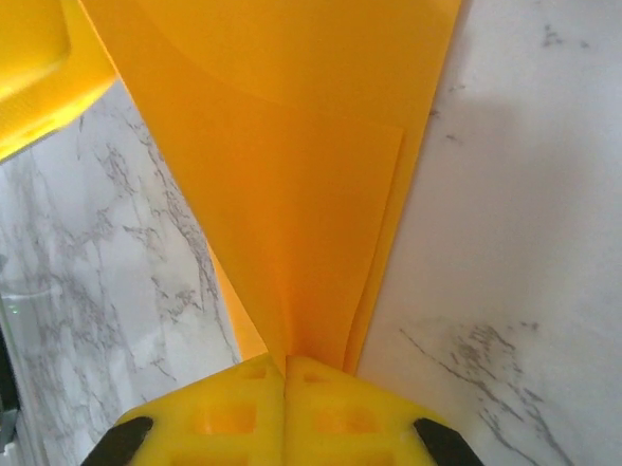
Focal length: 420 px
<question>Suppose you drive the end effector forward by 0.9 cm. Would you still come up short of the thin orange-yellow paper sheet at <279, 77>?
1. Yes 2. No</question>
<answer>1</answer>
